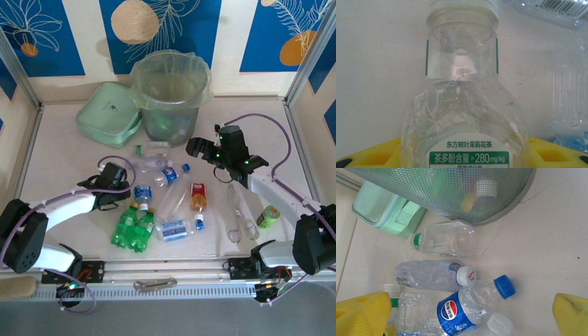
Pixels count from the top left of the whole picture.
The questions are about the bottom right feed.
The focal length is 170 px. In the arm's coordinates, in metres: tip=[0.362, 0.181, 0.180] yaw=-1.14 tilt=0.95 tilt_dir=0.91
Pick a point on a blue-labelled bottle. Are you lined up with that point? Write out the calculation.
Blue-labelled bottle: at (466, 311)
Going straight down, the gripper lands at: (537, 301)
Error right in the image ≈ -0.082 m
Error up in the image ≈ -0.013 m
Image right, in the arm's axes = (cos(yaw), sin(yaw)) = (cos(-1.14), sin(-1.14)) = (0.418, -0.909)
Image up, in the arm's axes = (-sin(yaw), cos(yaw)) = (0.909, 0.418)
Move = error right * image right + error up * image up = -0.082 * (0.418, -0.909) + (-0.013) * (0.909, 0.418) = (-0.046, 0.069) m
New position = tip + move = (0.362, 0.181) + (-0.046, 0.069) = (0.316, 0.250) m
Length of the move = sqrt((-0.046)^2 + 0.069^2) = 0.083 m
Lined up (within 0.02 m)? 0.083 >= 0.02, so no
